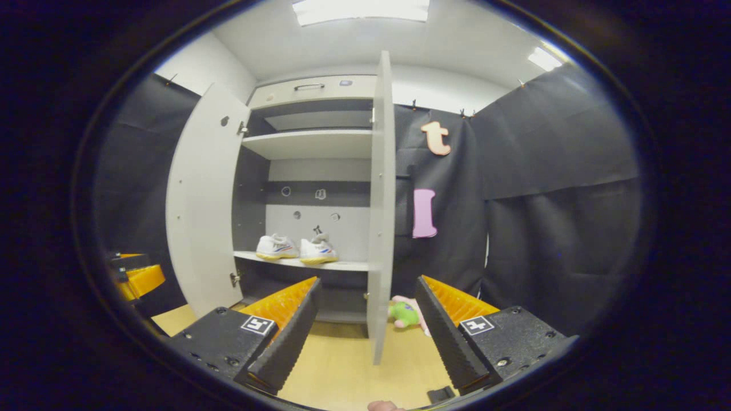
Q1. Determine the distance from the spot at pixel (x=430, y=112) to the spot at pixel (x=301, y=279). I need it in inches. Leave out the unit.
A1. 58.5

Q2. Which is further into the scene, the spot at pixel (x=473, y=256) or the spot at pixel (x=236, y=170)?
A2. spot at pixel (x=473, y=256)

Q3. So how far away from us is the spot at pixel (x=430, y=112) in this picture in inches? Leave out the unit.
A3. 45.1

Q4. is the spot at pixel (x=301, y=279) more distant from the lens than the spot at pixel (x=291, y=323)
Reply YES or NO.
A4. YES

